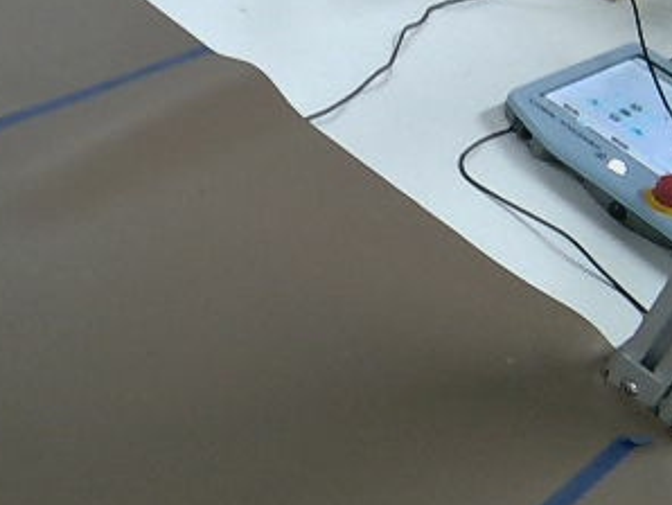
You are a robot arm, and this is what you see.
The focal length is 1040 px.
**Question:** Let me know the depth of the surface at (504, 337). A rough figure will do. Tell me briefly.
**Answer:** The estimated depth of the surface at (504, 337) from the camera is 24 inches.

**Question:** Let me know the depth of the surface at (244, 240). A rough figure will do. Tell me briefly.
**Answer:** The estimated depth of the surface at (244, 240) from the camera is 25 inches.

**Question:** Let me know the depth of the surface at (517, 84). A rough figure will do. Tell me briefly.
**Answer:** The estimated depth of the surface at (517, 84) from the camera is 41 inches.

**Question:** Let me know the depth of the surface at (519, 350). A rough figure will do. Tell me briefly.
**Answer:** The estimated depth of the surface at (519, 350) from the camera is 24 inches.

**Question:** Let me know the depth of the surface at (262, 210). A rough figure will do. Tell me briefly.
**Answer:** The estimated depth of the surface at (262, 210) from the camera is 25 inches.

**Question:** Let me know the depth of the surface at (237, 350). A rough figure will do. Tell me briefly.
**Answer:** The estimated depth of the surface at (237, 350) from the camera is 22 inches.

